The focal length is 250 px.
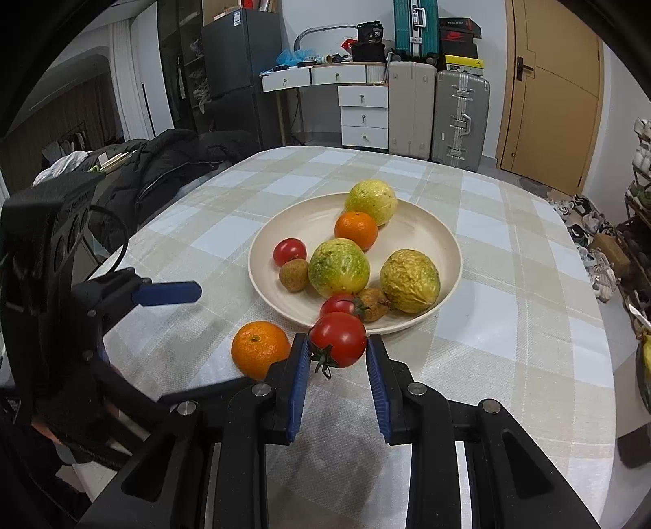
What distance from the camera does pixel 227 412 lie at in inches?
2.48

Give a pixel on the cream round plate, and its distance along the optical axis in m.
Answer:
(423,232), 0.280 m

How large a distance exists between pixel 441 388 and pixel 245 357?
0.458 ft

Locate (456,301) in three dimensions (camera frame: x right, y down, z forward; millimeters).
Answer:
(112, 19, 215)

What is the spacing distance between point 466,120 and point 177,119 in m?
2.954

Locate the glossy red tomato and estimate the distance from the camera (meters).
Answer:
(339, 340), 0.121 meters

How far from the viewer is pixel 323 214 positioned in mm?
337

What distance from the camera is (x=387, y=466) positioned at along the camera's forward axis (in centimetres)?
12.4

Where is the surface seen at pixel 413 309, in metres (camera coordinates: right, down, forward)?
(0.060, 0.022, 0.189)

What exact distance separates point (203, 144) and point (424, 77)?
1466 mm

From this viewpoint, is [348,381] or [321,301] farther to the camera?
[321,301]

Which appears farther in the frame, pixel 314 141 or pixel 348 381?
pixel 314 141

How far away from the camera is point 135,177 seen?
532 millimetres

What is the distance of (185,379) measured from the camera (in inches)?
6.77

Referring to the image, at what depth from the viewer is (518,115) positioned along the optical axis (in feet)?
4.562

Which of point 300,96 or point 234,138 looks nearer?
point 234,138

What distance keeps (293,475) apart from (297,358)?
0.314 feet

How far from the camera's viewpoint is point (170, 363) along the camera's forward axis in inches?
7.16

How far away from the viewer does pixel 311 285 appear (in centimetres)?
23.7
